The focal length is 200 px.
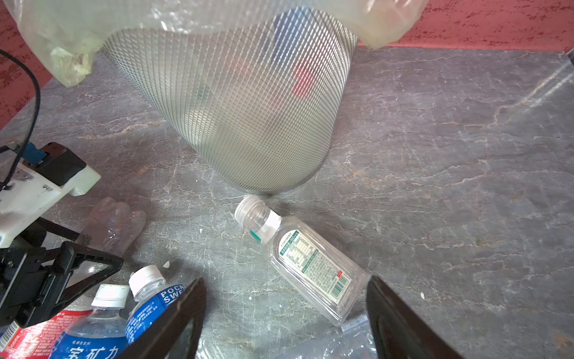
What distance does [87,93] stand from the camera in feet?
1.534

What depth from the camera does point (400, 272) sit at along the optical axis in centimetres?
24.5

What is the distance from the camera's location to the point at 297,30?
0.117 metres

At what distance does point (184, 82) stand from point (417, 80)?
1.359ft

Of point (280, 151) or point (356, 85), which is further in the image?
point (356, 85)

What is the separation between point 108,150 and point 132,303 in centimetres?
27.0

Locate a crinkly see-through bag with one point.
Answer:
(62, 46)

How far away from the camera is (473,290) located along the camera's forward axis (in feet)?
0.754

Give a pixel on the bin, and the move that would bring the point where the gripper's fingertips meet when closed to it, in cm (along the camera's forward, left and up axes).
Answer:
(248,108), offset (5.7, 2.5, 9.6)

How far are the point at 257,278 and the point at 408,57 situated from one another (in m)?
0.471

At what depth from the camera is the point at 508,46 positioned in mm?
400

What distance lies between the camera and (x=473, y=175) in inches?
11.31

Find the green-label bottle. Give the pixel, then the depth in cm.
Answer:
(310,267), 20.4 cm

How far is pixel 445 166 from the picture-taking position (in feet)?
0.977

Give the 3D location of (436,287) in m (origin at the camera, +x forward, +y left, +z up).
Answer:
(0.235, -0.179, -0.123)

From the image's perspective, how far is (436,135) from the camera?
1.057 feet

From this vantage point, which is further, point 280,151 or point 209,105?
point 280,151

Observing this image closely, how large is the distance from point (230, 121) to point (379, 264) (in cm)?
23.5

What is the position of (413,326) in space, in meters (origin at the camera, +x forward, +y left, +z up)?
(0.064, -0.041, -0.045)

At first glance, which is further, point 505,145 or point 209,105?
point 505,145
